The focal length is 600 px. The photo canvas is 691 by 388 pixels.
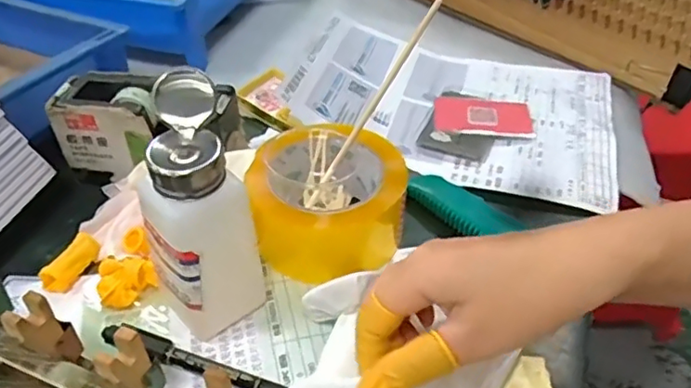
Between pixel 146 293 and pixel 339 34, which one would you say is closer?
pixel 146 293

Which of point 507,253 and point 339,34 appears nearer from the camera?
point 507,253

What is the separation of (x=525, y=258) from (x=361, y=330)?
8.8cm

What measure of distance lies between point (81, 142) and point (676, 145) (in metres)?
0.911

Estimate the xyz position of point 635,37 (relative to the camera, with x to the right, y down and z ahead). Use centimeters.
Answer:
(28.0, -15.1, 58.0)

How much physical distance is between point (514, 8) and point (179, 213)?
466mm

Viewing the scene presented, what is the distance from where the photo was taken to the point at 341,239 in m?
0.411

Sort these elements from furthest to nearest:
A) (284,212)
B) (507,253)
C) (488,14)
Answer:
(488,14) → (284,212) → (507,253)

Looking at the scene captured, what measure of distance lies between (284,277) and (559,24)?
408 millimetres

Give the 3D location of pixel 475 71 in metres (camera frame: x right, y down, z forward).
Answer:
(0.130, -0.123, 0.601)

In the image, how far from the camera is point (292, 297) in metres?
0.398

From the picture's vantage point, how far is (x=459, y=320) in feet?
0.896

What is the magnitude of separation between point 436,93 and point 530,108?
90 millimetres

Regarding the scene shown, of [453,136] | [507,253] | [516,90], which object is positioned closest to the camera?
[507,253]

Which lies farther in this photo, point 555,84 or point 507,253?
point 555,84

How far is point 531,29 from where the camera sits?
64.6 cm

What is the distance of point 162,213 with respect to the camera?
320 millimetres

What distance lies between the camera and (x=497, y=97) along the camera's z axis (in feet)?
1.896

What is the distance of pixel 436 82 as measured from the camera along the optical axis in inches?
23.33

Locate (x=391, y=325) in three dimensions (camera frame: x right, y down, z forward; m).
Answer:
(0.023, 0.065, 0.296)

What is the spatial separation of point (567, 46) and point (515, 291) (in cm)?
43.9

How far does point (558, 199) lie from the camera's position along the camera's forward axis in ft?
1.530

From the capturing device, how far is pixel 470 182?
48.5 cm
